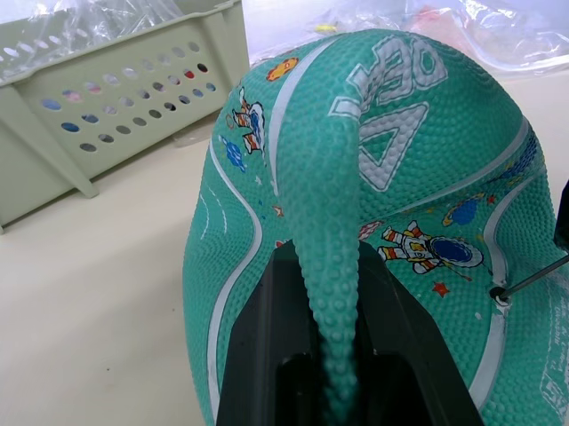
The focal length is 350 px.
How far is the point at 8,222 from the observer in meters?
0.28

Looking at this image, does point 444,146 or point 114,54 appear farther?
point 114,54

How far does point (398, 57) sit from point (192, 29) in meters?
0.31

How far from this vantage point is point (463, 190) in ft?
0.39

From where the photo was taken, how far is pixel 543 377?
10.1cm

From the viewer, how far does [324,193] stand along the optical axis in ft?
0.21

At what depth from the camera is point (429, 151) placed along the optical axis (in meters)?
0.10

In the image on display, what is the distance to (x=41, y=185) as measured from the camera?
287 mm

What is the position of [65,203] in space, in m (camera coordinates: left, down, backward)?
(0.197, -0.009, -0.311)

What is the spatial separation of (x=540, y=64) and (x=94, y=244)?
1.861ft

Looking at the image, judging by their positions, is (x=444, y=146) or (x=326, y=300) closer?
(x=326, y=300)

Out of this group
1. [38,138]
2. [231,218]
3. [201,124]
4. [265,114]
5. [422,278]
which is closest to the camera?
[265,114]

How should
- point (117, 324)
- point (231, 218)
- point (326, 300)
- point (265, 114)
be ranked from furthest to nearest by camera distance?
1. point (117, 324)
2. point (231, 218)
3. point (265, 114)
4. point (326, 300)

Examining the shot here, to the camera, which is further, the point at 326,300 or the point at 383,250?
the point at 383,250

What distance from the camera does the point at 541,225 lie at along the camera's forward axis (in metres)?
0.14

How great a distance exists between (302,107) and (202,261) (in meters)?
0.09

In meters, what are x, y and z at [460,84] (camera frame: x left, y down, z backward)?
(-0.052, -0.038, -0.104)

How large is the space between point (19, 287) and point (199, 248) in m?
0.18

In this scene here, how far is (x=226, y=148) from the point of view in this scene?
13.1 cm

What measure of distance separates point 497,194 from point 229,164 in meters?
0.10

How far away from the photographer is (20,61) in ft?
1.32

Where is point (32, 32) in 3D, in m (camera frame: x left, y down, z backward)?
(0.300, -0.215, -0.410)

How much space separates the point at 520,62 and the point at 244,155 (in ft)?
1.63
